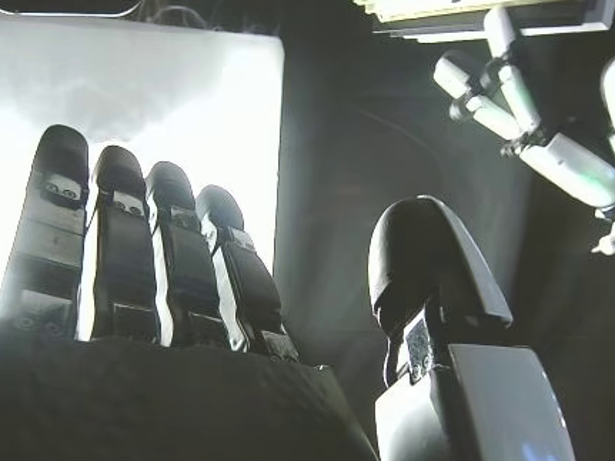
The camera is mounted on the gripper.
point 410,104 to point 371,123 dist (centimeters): 7.5
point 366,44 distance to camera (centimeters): 88.8
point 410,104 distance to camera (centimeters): 91.9
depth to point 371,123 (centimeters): 92.9
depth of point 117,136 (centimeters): 54.1
